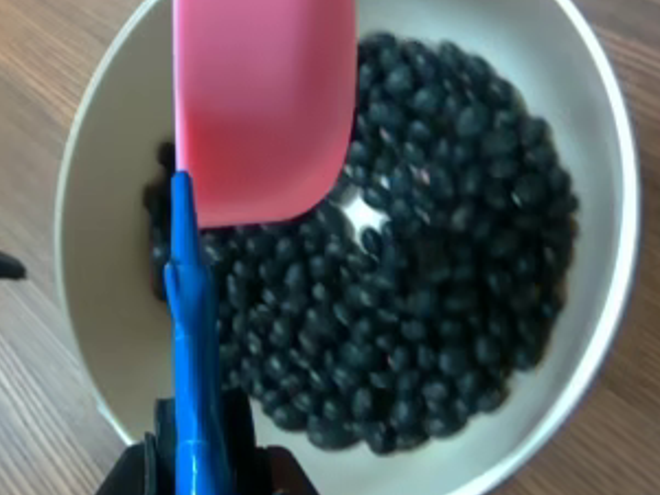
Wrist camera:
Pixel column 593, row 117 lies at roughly 7.0 inches from the camera.
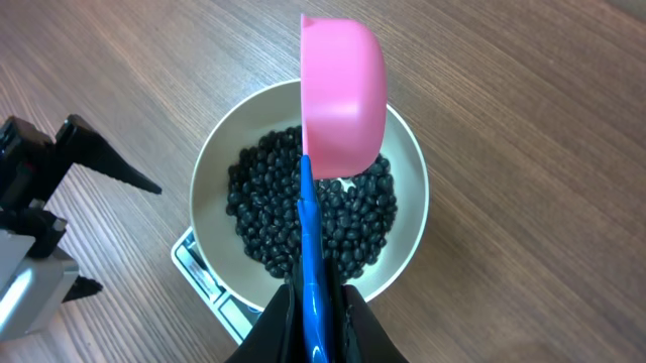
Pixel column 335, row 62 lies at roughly 5.1 inches from the camera.
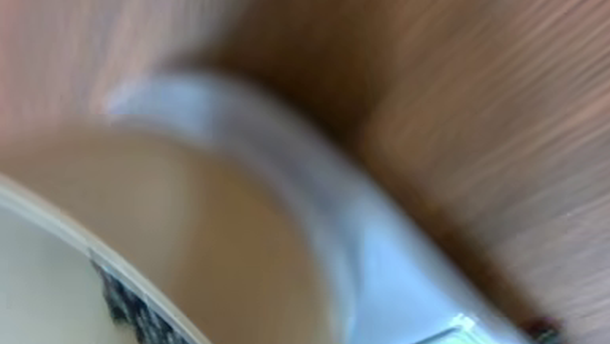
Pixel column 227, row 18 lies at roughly 7.8 inches from the camera.
